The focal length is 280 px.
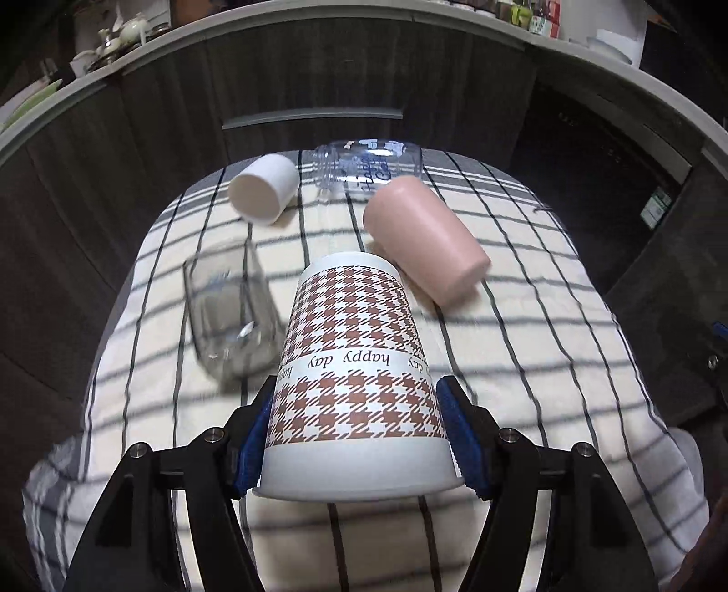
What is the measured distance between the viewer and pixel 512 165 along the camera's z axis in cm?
80.0

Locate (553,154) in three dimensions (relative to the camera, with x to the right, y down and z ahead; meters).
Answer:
(0.550, -0.441, 0.566)

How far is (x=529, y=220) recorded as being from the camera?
0.326m

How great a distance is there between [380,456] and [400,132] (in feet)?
3.120

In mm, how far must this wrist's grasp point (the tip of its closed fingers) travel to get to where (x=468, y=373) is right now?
115

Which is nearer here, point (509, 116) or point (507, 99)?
point (507, 99)

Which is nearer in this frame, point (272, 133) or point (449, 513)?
point (449, 513)

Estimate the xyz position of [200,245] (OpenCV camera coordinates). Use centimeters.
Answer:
(-18.3, -7.2, 27.6)

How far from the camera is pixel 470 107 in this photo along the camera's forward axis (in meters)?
0.679

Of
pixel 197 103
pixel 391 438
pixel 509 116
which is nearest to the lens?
pixel 391 438

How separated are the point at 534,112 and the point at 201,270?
0.972m

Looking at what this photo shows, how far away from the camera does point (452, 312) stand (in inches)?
9.38

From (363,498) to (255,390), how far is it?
16.0 cm

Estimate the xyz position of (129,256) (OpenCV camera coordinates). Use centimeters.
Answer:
(-86.6, -19.4, 76.3)

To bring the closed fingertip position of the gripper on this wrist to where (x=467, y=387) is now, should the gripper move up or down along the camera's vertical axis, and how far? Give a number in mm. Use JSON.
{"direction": "down", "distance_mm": 26}

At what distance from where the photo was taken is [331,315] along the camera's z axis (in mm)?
94

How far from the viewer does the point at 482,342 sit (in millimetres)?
222

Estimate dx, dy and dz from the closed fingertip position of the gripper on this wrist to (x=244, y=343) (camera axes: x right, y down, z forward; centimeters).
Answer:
(-7.2, -1.3, 3.2)

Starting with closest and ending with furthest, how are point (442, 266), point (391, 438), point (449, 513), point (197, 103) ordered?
1. point (391, 438)
2. point (449, 513)
3. point (442, 266)
4. point (197, 103)

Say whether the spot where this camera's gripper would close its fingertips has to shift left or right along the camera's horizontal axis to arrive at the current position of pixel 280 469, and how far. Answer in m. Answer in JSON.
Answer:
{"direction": "left", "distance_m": 0.021}

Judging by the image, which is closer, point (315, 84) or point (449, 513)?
point (449, 513)

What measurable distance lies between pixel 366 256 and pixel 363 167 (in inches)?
8.20

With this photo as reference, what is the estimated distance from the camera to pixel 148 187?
80.8cm

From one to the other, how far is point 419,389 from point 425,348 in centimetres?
14.0

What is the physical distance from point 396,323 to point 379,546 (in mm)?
153

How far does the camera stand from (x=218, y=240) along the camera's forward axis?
0.921 feet

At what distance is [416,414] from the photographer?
7.3 cm
